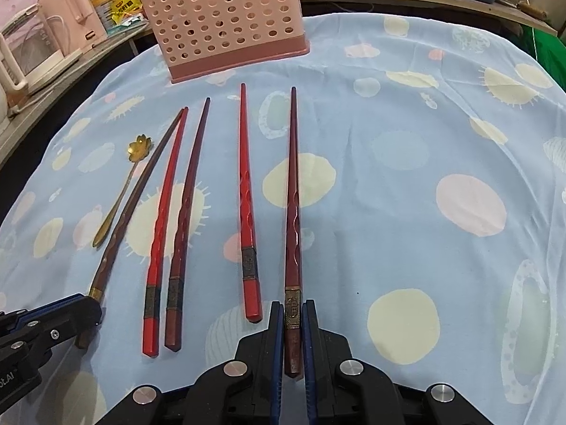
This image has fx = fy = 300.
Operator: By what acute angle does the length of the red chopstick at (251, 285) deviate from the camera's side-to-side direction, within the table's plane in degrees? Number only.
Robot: 86
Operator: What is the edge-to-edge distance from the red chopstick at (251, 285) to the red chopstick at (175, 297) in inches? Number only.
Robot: 0.8
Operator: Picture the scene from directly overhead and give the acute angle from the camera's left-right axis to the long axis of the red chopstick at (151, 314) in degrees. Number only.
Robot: 89
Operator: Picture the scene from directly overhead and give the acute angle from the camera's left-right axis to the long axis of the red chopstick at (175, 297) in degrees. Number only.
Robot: 86
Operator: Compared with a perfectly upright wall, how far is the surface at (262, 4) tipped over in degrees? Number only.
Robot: 1
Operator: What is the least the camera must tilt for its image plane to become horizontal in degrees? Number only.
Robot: 40
